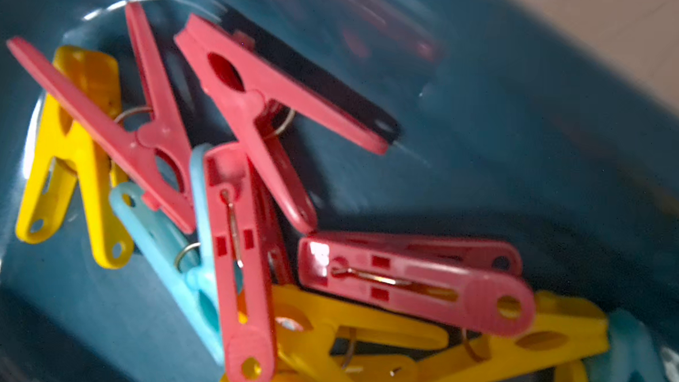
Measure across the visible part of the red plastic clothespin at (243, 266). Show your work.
Physical size ≈ 1.4 cm
Edge pixels: (214, 270), (267, 264)
Size in the image = √((267 - 214)² + (270 - 264)²) = 53 px
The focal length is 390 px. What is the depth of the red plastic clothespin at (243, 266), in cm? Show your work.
Depth = focal length × physical size / size in the image = 390 × 1.4 / 53 = 10.3 cm
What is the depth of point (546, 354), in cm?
9.4
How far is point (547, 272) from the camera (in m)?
0.104
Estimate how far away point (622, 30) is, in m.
0.093
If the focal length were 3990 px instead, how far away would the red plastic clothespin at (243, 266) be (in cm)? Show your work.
Depth = focal length × physical size / size in the image = 3990 × 1.4 / 53 = 105.4 cm
